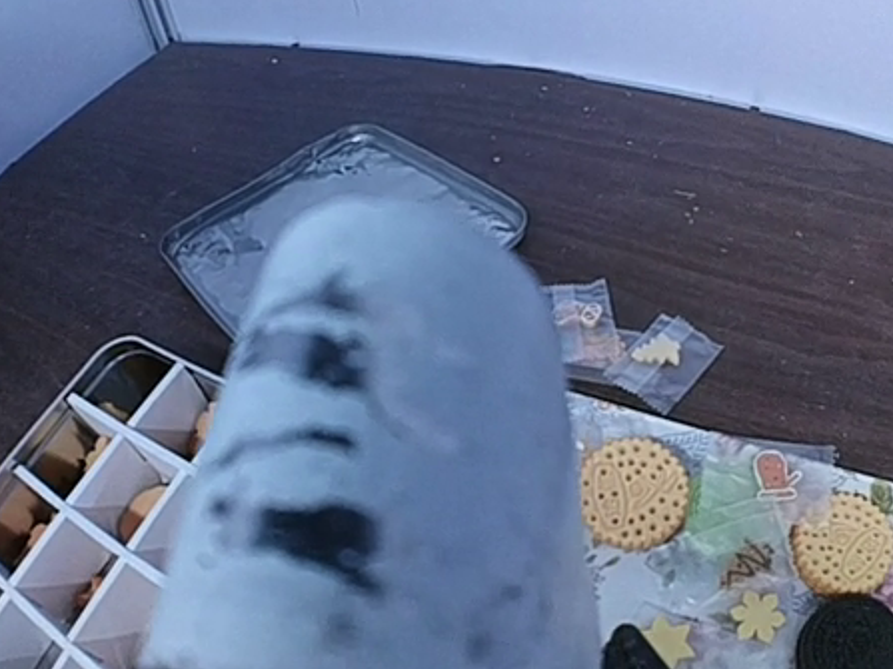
If the dark cookie at <850, 650> were moved to the other side of the golden cookie at <634, 480>, which way would it travel in the picture, right or left?
A. right
B. left
B
To slide the dark cookie at <850, 650> horizontally in the image until it touches the golden cookie at <634, 480>, which way does the dark cookie at <850, 650> move, right or left?
A. right
B. left
B
